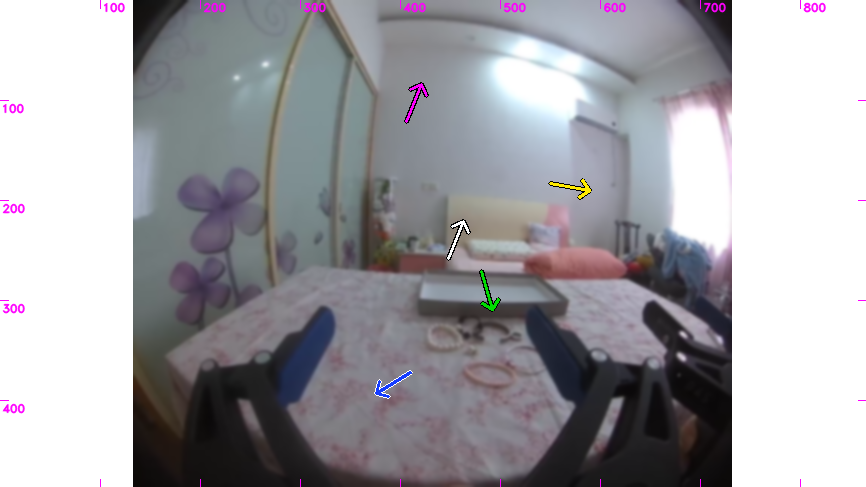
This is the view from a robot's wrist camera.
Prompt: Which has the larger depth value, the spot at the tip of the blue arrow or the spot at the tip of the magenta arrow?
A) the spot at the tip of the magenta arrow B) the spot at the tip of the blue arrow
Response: A) the spot at the tip of the magenta arrow

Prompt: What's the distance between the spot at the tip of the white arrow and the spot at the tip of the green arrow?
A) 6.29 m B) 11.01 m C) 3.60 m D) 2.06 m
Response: D) 2.06 m

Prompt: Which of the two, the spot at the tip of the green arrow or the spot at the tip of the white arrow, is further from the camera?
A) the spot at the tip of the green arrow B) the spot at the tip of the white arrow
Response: B) the spot at the tip of the white arrow

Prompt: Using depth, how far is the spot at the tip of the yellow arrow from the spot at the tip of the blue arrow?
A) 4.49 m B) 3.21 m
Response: B) 3.21 m

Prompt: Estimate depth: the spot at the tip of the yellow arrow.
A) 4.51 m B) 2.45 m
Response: B) 2.45 m

